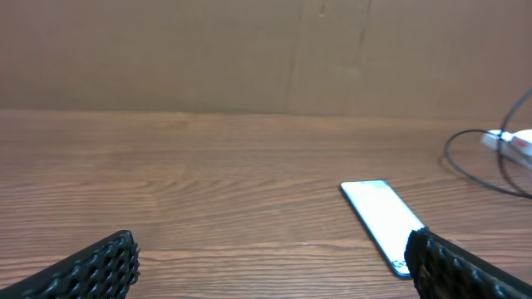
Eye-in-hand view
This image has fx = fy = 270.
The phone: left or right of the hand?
right
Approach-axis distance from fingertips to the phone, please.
19.9 centimetres
